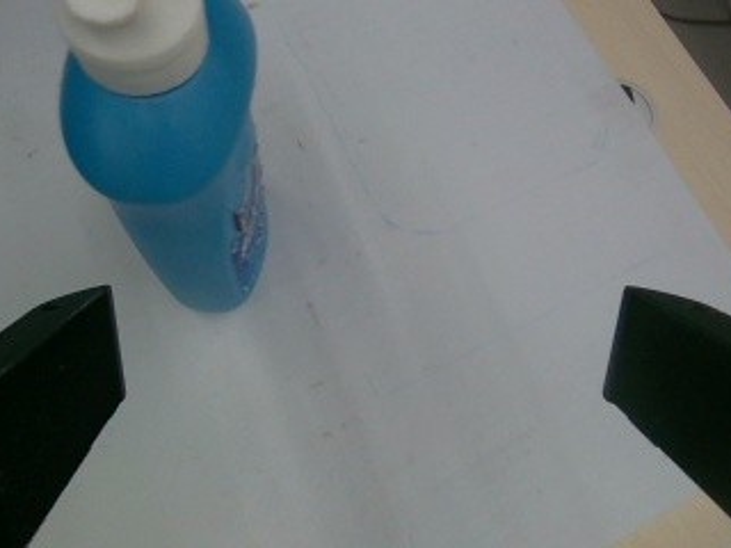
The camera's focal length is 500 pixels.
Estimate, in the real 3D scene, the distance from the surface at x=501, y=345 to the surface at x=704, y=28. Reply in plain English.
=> A straight line from the surface at x=501, y=345 to the surface at x=704, y=28 would be 414mm long.
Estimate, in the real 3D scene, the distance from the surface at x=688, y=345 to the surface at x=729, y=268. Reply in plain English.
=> A straight line from the surface at x=688, y=345 to the surface at x=729, y=268 would be 313mm long.
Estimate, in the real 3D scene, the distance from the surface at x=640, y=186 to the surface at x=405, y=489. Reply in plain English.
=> A straight line from the surface at x=640, y=186 to the surface at x=405, y=489 would be 247mm long.
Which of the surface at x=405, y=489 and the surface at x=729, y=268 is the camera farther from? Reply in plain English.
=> Between the surface at x=405, y=489 and the surface at x=729, y=268, the one lying at greater depth is the surface at x=729, y=268.
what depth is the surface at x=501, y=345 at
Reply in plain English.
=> From where the picture was taken, the surface at x=501, y=345 is about 295mm away.
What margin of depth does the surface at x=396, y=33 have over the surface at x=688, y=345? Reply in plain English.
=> From the viewpoint, the surface at x=396, y=33 is farther than the surface at x=688, y=345 by approximately 262mm.
